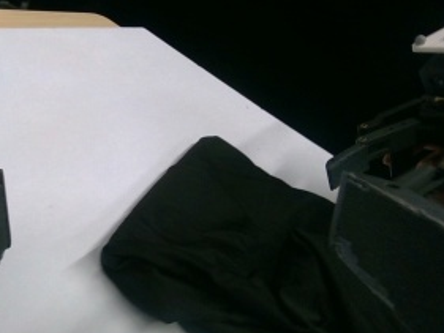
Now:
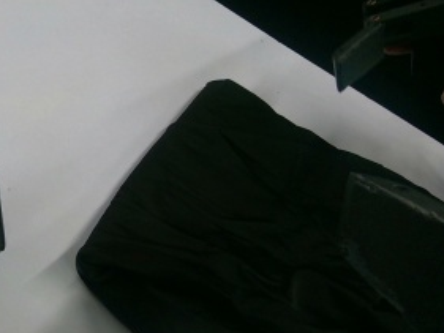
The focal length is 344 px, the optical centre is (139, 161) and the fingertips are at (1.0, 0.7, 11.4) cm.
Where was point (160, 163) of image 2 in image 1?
[162, 193]
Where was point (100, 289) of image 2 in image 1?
[117, 277]
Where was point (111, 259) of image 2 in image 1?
[130, 250]
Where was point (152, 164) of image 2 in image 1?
[156, 194]
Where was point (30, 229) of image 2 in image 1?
[64, 234]
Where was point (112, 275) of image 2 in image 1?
[129, 264]
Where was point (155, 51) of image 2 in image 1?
[160, 111]
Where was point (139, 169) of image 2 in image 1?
[147, 197]
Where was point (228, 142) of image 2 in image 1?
[215, 183]
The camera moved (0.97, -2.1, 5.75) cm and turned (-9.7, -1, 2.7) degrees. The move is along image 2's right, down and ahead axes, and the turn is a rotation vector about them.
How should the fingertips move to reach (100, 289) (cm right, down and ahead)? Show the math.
Same point in image 1: (117, 277)
Lens distortion: small
Corrected for the turn = (117, 277) rotated by (9.7, 1, -2.7) degrees = (128, 216)
Disparity in y = 216 - 289 = -73 px
Pixels from centre = 216 - 161 = 55 px
Depth = (focal length * move down - pixels from centre * move ahead) / disparity = (344 * (-2.1) - 55 * 5.75) / (-73) = (-722.4 - 316.25) / (-73) = -1038.65 / (-73) = 14.2 cm
Right of the camera = (x - centre x) * depth / focal length = (100 - 139) * 14.2 / 344 = -1.6 cm
Down from the camera = (y - centre y) * depth / focal length = (289 - 161) * 14.2 / 344 = 5.3 cm
Offset = (right, down, depth) - fingertips = (-1.6, 5.3, 14.2) - (1.0, 0.7, 11.4) = (-2.6, 4.6, 2.8) cm
Is that point where the fingertips would close? no
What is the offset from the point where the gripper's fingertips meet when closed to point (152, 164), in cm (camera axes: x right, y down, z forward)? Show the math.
Same point in image 1: (156, 194)
Lens distortion: small
Corrected for the turn = (156, 194) rotated by (9.7, 1, -2.7) degrees = (162, 135)
Disparity in y = 135 - 164 = -29 px
Pixels from centre = 135 - 161 = -26 px
Depth = (focal length * move down - pixels from centre * move ahead) / disparity = (344 * (-2.1) - (-26) * 5.75) / (-29) = (-722.4 - (-149.5)) / (-29) = -572.9 / (-29) = 19.8 cm
Right of the camera = (x - centre x) * depth / focal length = (152 - 139) * 19.8 / 344 = 0.7 cm
Down from the camera = (y - centre y) * depth / focal length = (164 - 161) * 19.8 / 344 = 0.2 cm
Offset = (right, down, depth) - fingertips = (0.7, 0.2, 19.8) - (1.0, 0.7, 11.4) = (-0.3, -0.5, 8.4) cm
Is that point where the fingertips would close? no
